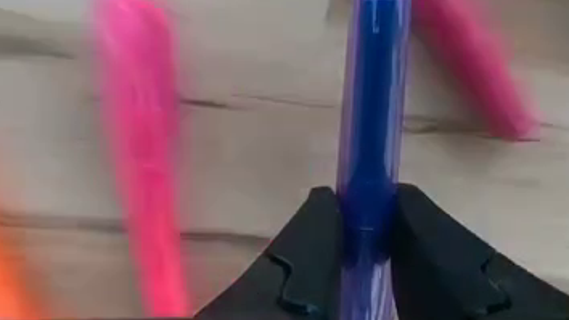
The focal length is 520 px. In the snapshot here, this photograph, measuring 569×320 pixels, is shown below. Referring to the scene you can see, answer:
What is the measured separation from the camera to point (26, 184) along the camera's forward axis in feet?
0.447

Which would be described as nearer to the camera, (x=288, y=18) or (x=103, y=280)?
(x=288, y=18)

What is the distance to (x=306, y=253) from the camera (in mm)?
76

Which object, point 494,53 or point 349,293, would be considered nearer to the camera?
point 349,293

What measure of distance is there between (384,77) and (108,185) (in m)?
0.080

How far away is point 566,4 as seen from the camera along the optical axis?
12.4 cm

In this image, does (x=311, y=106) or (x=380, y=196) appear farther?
(x=311, y=106)

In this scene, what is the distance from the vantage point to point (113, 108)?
129 millimetres

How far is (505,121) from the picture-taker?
0.422 ft

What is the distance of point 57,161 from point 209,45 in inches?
1.91

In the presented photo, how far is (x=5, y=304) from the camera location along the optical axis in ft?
0.454

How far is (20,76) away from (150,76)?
0.032m

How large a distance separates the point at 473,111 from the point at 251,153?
0.059 metres

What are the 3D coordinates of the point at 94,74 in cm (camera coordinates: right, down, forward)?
(-4.6, -2.1, 12.8)

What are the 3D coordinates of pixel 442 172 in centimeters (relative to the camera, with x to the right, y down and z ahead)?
(4.3, 0.3, 13.9)

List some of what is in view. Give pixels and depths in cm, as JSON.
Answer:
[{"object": "purple marker", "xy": [370, 69], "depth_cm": 9.3}]

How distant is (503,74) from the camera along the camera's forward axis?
0.409ft

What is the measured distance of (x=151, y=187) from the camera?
0.131 meters
